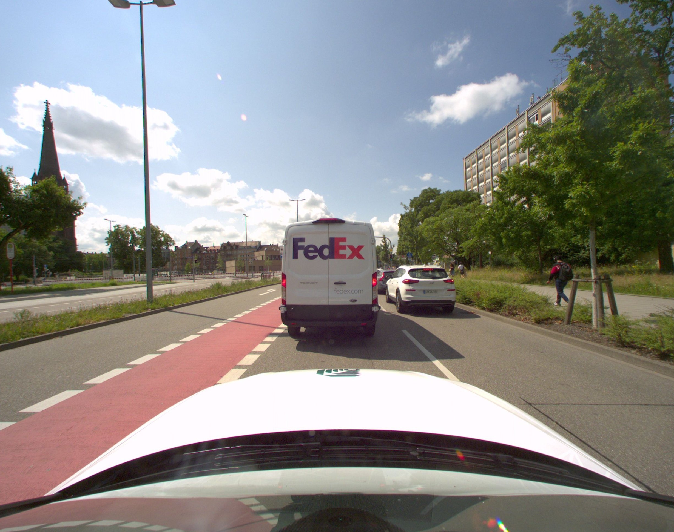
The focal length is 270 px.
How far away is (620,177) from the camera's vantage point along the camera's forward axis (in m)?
4.91

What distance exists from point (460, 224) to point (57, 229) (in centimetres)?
3936

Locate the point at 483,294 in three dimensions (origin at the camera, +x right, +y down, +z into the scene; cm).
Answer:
(491, 95, 899)

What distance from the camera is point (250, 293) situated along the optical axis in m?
16.5

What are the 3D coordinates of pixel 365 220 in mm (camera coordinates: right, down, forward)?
(570, -897, 5356)

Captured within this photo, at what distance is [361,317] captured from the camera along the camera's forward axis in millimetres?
5142

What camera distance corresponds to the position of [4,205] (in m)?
20.9

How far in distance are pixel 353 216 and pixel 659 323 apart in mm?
5239

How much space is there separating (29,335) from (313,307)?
6287 millimetres

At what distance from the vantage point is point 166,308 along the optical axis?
9.90 metres

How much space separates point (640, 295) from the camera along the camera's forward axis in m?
9.94

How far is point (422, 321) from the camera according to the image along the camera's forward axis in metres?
7.66

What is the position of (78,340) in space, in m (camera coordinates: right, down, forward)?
(-5.66, 1.62, 5.75)

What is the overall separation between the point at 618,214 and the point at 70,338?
2193 centimetres

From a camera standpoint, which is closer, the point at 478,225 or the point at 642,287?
the point at 642,287

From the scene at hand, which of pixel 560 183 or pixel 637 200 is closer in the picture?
pixel 560 183

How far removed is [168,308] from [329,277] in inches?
313

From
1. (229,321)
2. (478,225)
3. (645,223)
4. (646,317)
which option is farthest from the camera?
(478,225)

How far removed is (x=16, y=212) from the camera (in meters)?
20.8

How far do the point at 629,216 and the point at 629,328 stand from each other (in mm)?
12980

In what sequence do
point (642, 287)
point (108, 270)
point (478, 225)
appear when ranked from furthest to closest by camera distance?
point (108, 270)
point (478, 225)
point (642, 287)

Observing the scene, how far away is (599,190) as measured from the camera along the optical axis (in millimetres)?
5377

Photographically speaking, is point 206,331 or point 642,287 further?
point 642,287
